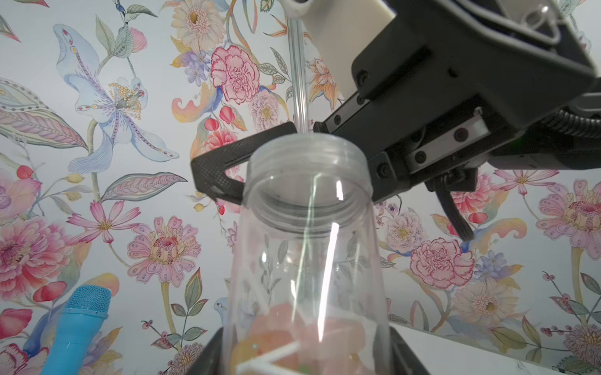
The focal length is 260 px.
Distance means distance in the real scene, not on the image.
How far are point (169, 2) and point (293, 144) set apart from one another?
70.9 cm

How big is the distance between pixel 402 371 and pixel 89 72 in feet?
2.077

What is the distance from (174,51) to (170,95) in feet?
0.326

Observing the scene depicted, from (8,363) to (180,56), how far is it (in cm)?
59.8

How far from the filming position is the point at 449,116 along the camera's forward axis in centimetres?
11.4

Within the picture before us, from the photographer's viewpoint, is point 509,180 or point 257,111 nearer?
point 509,180

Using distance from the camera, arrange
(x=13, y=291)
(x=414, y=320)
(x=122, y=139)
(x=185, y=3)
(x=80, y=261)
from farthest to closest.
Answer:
(x=414, y=320)
(x=185, y=3)
(x=122, y=139)
(x=80, y=261)
(x=13, y=291)

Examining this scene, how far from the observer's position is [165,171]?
58.2 cm

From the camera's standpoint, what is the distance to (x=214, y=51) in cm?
69.3

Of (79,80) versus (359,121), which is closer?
(359,121)

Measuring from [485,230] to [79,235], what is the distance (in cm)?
85.2

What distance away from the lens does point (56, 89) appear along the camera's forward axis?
452mm

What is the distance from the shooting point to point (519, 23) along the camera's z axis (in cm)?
7.4

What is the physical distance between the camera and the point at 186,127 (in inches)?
24.58

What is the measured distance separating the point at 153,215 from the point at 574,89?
626mm

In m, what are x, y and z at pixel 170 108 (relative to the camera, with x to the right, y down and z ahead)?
(-0.290, -0.165, 0.597)

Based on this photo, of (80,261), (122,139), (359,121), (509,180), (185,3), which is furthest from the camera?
(185,3)

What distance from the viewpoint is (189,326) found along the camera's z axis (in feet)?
1.973

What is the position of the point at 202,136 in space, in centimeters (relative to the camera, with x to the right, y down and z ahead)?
(-24.1, -11.7, 65.4)

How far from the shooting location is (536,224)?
0.562 metres

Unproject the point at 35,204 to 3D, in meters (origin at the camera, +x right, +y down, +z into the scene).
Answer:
(-0.420, 0.026, 0.424)

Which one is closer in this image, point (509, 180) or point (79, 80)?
point (79, 80)

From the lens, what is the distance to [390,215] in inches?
30.38
